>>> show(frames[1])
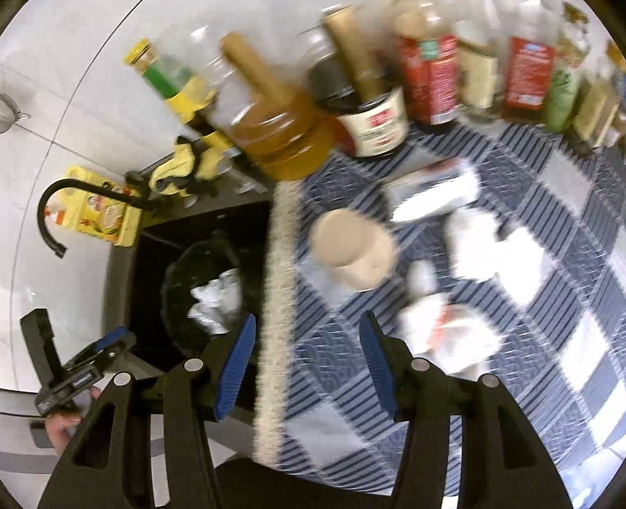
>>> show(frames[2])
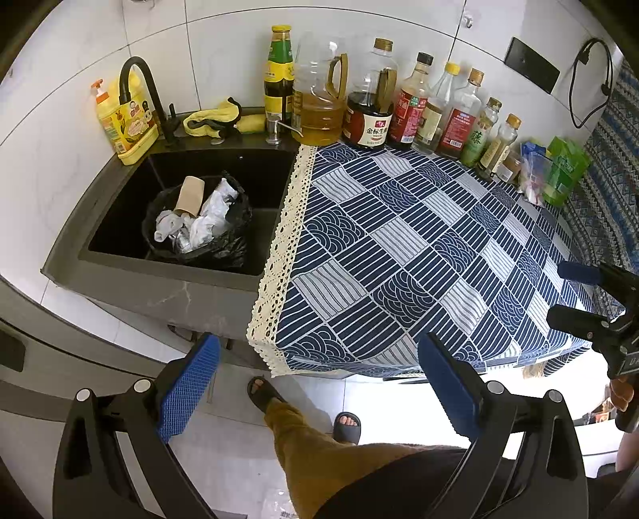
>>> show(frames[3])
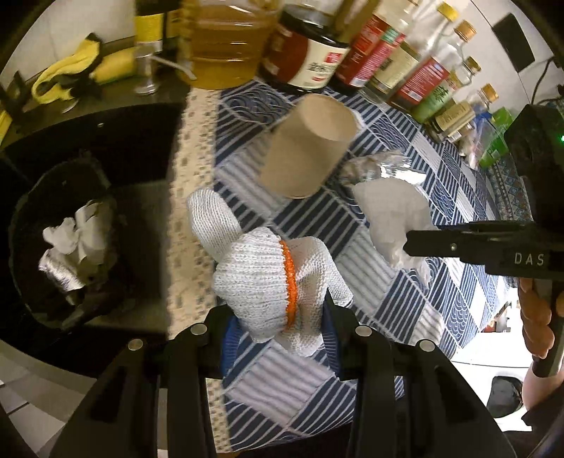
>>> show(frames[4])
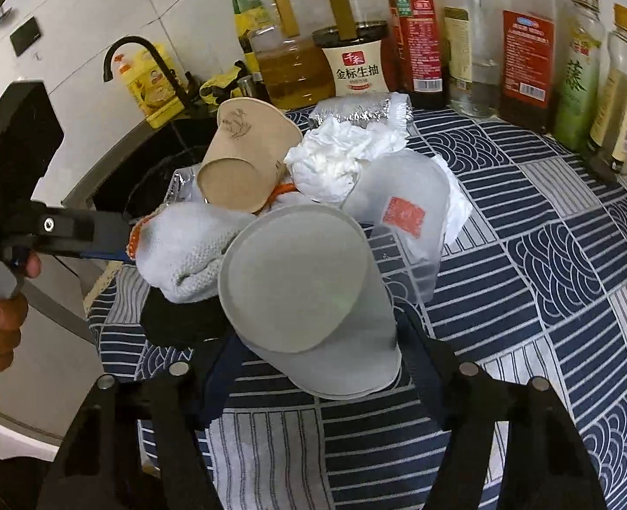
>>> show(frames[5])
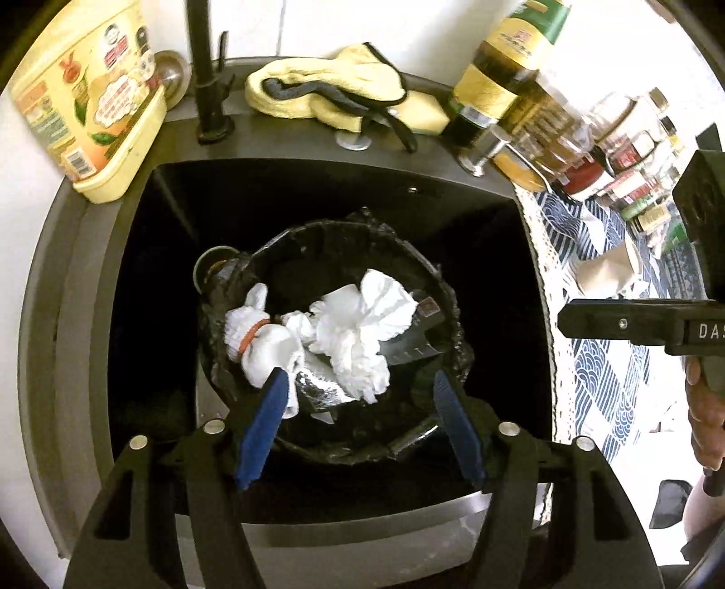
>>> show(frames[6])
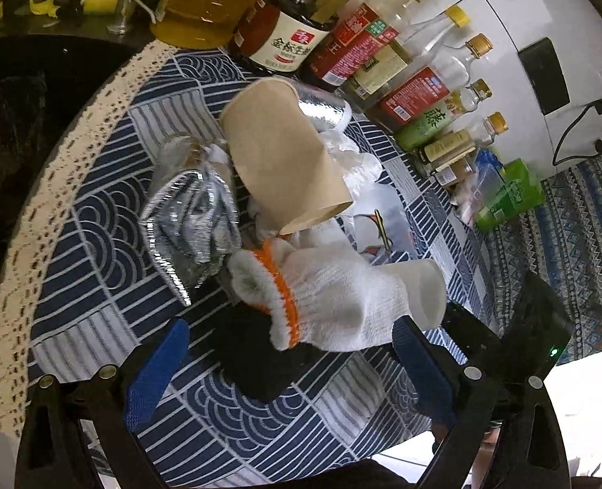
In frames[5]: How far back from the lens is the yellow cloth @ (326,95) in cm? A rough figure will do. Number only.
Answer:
22
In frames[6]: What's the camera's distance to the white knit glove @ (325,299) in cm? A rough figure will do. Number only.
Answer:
12
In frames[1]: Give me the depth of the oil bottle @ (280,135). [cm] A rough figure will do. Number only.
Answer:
25
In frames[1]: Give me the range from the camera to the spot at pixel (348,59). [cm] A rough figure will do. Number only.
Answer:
16
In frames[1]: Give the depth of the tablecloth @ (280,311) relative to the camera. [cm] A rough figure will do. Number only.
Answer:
30
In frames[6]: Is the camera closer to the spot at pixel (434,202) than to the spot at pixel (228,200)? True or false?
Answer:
false
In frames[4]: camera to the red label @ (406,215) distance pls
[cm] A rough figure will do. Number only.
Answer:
11
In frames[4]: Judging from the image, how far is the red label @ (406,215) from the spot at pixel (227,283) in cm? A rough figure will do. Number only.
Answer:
8
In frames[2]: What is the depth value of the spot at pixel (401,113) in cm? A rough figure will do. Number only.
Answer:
43
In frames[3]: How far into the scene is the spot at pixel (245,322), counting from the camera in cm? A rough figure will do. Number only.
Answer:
9
